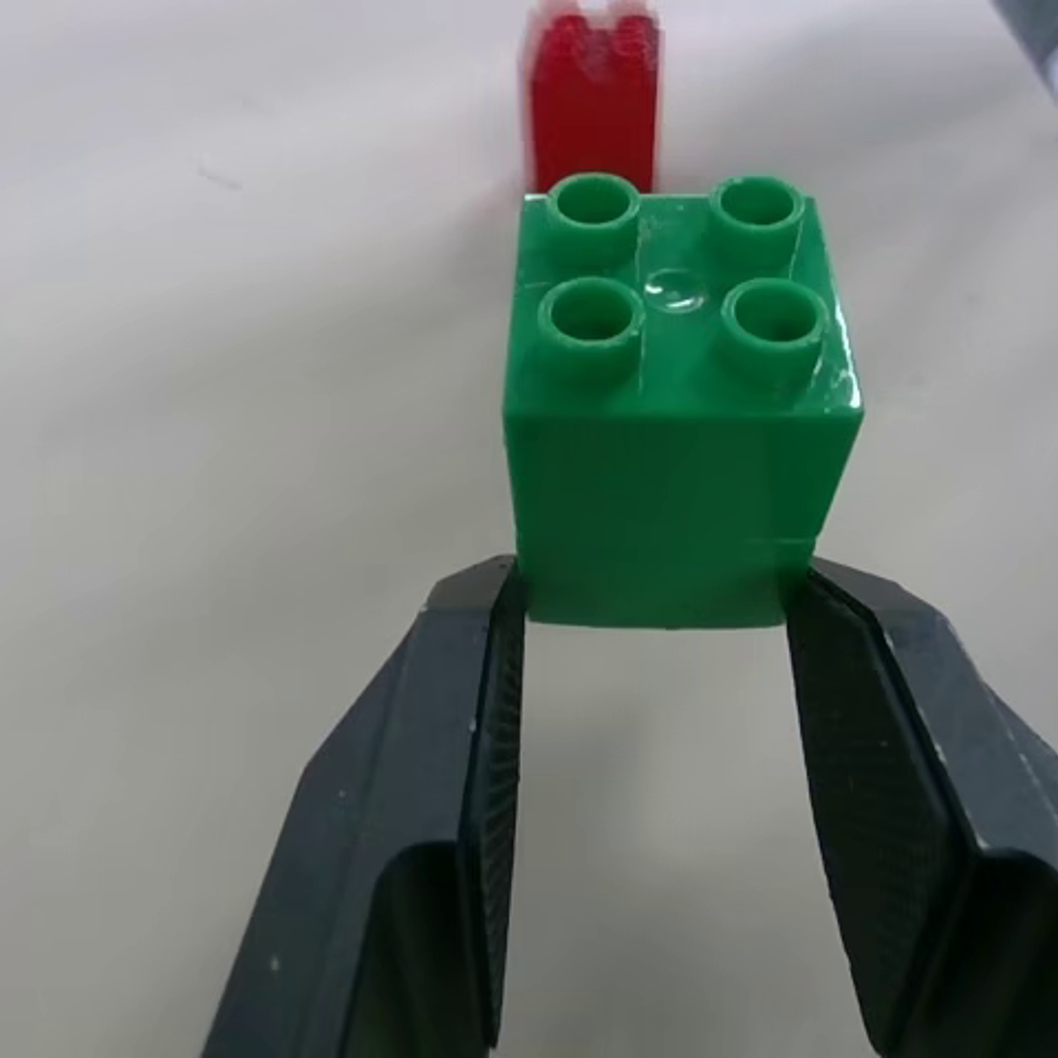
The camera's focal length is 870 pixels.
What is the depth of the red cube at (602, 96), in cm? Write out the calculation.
True size: about 3.3 cm
Opposite edges: (523, 96), (657, 96)
Size in pixels = 657 - 523 = 134 px
Distance = focal length * true size / size in pixels = 870 * 3.3 / 134 = 21.4 cm
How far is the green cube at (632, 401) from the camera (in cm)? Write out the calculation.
True size: about 3.2 cm
Opposite edges: (503, 400), (860, 405)
Size in pixels = sqrt((860 - 503)^2 + (405 - 400)^2) = 357 px
Distance = focal length * true size / size in pixels = 870 * 3.2 / 357 = 7.8 cm
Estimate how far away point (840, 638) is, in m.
0.08
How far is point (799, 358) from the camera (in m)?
0.08
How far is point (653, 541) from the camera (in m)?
0.09
